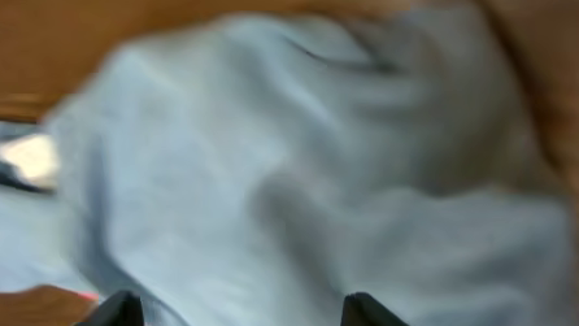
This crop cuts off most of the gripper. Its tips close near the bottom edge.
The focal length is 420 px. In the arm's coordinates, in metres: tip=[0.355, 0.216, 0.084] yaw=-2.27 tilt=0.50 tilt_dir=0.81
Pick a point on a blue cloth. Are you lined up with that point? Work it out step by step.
Blue cloth: at (297, 187)
Where the gripper would land: (336, 187)
Error right in the image ≈ -0.014 m
Error up in the image ≈ -0.003 m
Image right, in the arm's axes = (cos(yaw), sin(yaw)) = (cos(-2.27), sin(-2.27)) = (-0.644, -0.765)
Image up, in the arm's axes = (-sin(yaw), cos(yaw)) = (0.765, -0.644)
Move = error right · image right + error up · image up = -0.014 · (-0.644, -0.765) + (-0.003) · (0.765, -0.644) = (0.007, 0.013) m
Goal = tip + move = (0.355, 0.216) + (0.007, 0.013) = (0.362, 0.229) m
Length of the move = √(0.007² + 0.013²) = 0.015 m
Lined up (within 0.02 m)? 0.015 < 0.02, so yes
